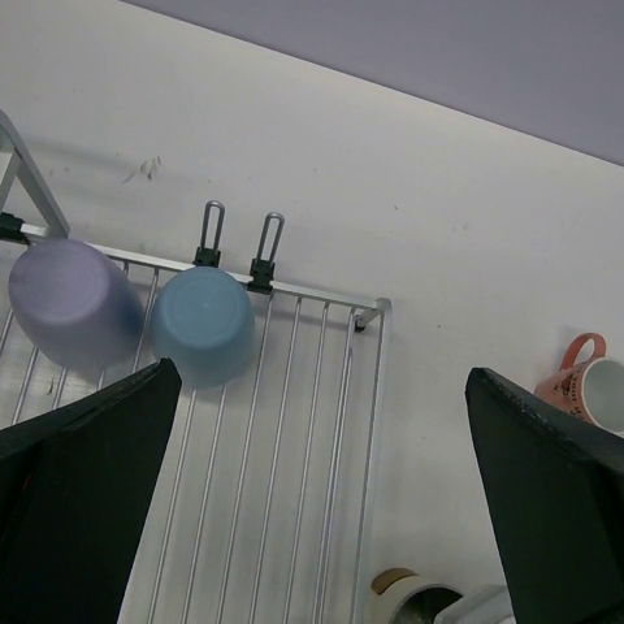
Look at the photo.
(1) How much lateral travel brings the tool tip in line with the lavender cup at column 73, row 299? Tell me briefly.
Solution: Estimate: 147 mm to the left.
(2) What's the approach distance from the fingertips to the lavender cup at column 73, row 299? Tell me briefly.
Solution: Something like 106 mm.
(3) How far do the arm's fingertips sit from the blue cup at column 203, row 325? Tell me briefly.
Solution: 172 mm away.
